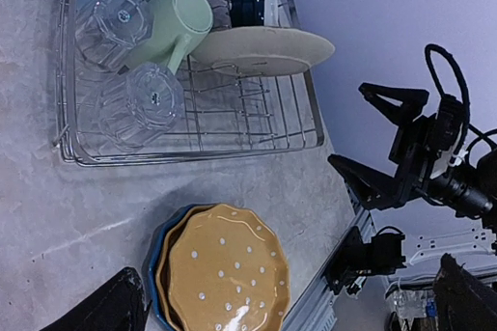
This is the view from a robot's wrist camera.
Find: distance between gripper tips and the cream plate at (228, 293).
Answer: 33.5 cm.
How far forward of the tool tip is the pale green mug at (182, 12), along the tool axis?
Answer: 28.3 cm.
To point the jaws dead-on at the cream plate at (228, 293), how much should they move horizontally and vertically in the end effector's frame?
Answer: 6.8 cm left, 27.3 cm down.
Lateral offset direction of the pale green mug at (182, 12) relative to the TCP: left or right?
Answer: Left.
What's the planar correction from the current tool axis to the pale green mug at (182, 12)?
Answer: 10.4 cm left, 4.0 cm up.
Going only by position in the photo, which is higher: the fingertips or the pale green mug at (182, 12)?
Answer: The pale green mug at (182, 12).
